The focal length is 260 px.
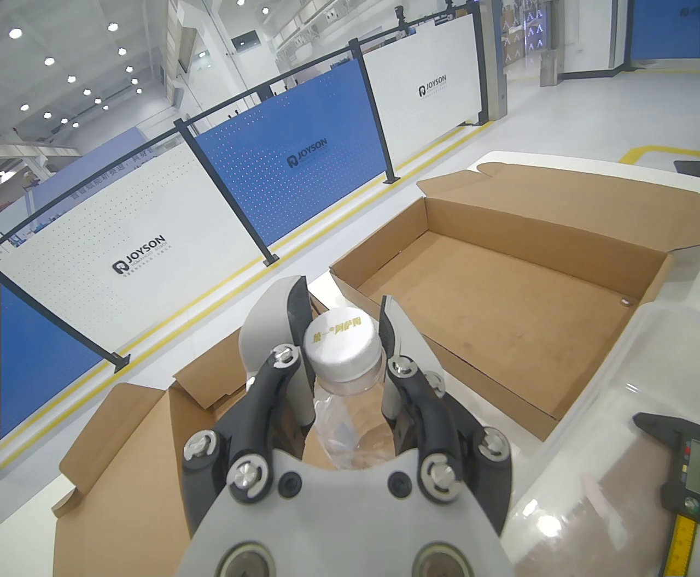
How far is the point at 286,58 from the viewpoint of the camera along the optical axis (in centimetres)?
251.3

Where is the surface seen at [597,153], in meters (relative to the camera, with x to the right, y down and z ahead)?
(1.795, -1.053, 1.714)

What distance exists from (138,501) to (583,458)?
0.425m

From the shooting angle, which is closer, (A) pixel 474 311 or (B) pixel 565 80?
(A) pixel 474 311

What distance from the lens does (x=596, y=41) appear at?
8.183 feet

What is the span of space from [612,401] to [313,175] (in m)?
2.421

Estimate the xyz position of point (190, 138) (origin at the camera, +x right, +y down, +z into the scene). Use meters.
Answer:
(-1.056, -1.109, 1.725)

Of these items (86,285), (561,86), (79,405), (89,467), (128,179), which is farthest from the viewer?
(561,86)

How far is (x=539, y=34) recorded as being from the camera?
2.788 metres

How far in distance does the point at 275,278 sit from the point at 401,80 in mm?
2097

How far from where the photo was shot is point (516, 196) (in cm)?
39.8

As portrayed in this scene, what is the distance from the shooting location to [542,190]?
1.357 ft

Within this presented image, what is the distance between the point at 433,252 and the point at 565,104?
352.6cm

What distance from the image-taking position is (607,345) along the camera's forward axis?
0.824 feet

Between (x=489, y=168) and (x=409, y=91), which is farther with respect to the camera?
(x=409, y=91)

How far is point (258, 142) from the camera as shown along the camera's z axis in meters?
1.936

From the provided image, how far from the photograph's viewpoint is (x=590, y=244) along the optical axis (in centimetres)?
28.0

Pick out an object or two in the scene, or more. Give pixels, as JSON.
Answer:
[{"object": "clear bottle", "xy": [340, 350]}]
